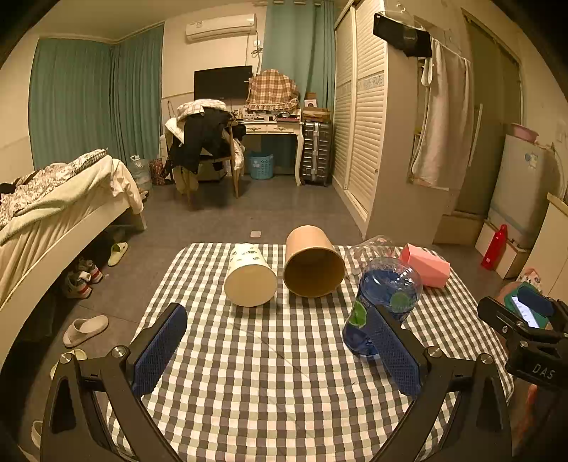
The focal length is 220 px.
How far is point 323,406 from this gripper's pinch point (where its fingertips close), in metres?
0.151

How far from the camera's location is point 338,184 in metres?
2.188

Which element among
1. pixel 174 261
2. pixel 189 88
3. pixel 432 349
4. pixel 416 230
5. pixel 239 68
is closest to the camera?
pixel 432 349

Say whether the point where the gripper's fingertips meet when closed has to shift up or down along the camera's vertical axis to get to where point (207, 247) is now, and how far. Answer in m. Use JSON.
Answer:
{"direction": "up", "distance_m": 0.028}

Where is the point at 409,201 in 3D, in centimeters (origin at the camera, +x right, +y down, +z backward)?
(87.7, -27.5, -122.6)

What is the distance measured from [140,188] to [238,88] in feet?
5.529

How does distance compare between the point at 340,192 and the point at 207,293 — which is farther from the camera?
the point at 340,192

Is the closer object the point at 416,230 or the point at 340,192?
the point at 416,230

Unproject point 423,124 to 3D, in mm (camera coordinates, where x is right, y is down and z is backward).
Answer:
(886, -716, -942)

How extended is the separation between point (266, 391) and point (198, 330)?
11.9 cm

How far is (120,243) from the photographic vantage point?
127.3cm

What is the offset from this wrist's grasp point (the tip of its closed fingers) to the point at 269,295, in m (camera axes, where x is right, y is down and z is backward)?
(-0.009, 0.037, -0.169)

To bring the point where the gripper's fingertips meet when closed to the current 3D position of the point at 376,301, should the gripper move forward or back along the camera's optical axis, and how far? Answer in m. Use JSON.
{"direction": "forward", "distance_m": 0.061}

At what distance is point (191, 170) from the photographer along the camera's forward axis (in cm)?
164.3

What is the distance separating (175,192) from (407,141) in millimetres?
2243

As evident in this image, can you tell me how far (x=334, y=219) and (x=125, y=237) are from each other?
1.666 m

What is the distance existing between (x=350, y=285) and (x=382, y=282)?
0.500 feet

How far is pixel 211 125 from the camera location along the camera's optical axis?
4.436ft

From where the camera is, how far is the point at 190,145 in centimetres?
140.3

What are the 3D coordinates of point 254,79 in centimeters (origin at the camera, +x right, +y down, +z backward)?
(-25.3, -192.0, -203.1)

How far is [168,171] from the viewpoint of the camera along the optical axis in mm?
1748

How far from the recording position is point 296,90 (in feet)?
6.946

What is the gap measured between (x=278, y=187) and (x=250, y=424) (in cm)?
228.8

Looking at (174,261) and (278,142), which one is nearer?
(174,261)

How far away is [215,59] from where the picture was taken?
192.8 cm

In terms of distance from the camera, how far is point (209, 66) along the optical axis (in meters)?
1.982

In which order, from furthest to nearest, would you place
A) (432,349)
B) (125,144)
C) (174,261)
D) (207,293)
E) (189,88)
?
(125,144) > (189,88) > (174,261) > (207,293) > (432,349)
